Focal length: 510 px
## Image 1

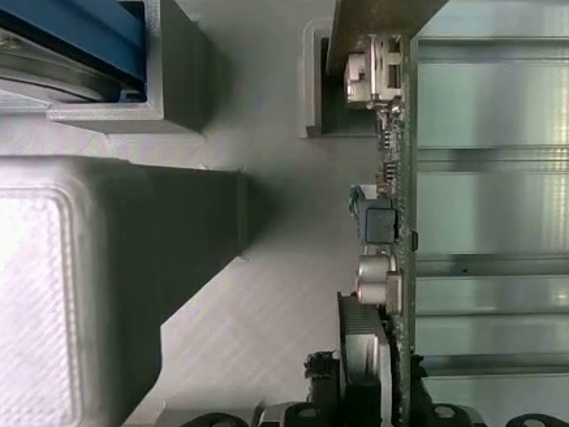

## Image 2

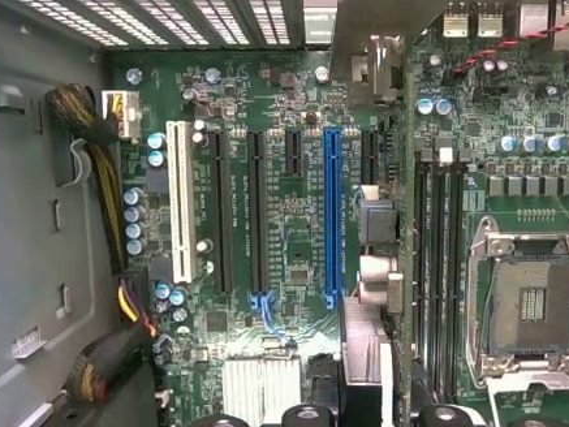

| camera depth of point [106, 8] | 20.1 centimeters |
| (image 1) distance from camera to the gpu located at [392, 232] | 12.6 centimeters |
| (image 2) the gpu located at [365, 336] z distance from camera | 13.8 centimeters |
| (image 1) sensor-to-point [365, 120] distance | 18.2 centimeters |
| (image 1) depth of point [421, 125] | 18.6 centimeters |
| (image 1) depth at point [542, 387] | 19.0 centimeters |
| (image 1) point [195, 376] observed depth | 19.6 centimeters |
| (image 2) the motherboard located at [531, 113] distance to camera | 27.3 centimeters |
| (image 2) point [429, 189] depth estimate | 27.8 centimeters |
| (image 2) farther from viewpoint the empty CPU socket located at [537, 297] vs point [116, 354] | the empty CPU socket located at [537, 297] |
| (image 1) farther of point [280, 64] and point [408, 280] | point [280, 64] |
